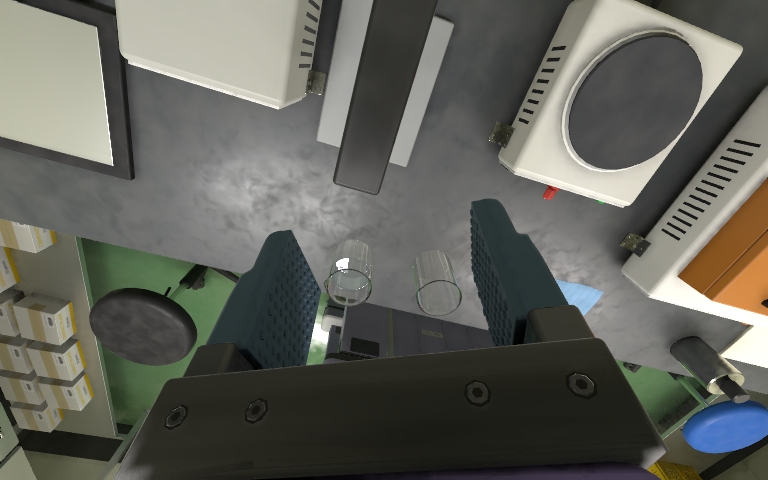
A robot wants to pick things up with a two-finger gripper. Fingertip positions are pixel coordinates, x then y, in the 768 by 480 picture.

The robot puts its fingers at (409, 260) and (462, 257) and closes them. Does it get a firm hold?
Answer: No

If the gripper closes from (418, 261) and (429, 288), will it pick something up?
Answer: Yes

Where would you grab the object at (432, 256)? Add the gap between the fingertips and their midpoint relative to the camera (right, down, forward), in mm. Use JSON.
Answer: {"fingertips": [[410, 278], [455, 267]], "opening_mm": 73, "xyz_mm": [78, 53, 503]}

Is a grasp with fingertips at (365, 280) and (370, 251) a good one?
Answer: Yes

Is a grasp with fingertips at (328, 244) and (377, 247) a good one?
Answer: No

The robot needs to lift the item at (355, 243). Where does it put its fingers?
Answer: [[324, 260], [379, 265]]

